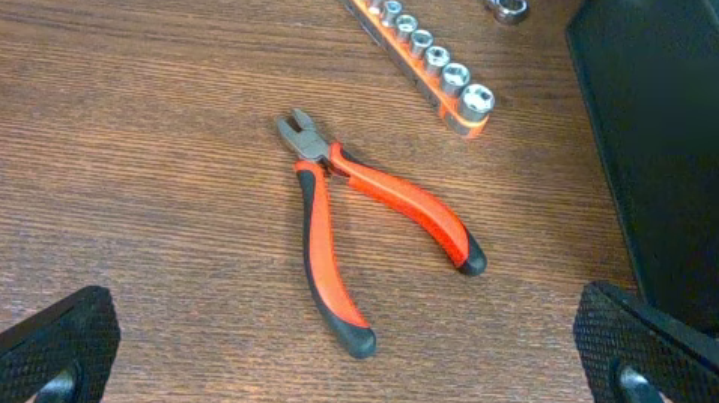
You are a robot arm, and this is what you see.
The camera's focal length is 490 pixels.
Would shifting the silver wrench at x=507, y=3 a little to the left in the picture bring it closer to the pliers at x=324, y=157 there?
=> yes
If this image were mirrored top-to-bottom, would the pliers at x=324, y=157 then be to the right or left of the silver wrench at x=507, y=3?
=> left
